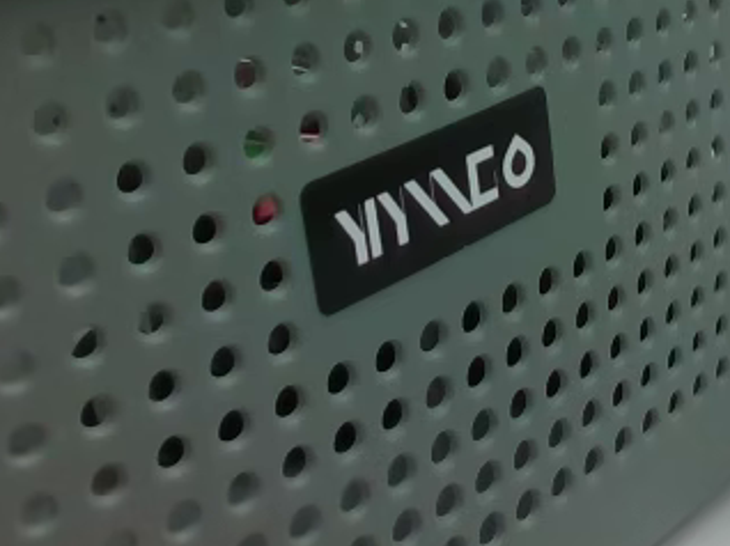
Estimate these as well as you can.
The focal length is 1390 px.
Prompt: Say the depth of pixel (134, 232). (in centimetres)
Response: 19.2 centimetres

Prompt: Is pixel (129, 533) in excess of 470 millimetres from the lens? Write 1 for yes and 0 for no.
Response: 0

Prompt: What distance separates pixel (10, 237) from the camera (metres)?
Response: 0.181 metres

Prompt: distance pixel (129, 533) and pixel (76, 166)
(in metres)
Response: 0.054 metres

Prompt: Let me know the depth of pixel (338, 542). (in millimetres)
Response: 228 millimetres

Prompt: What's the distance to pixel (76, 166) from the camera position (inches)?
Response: 7.3 inches

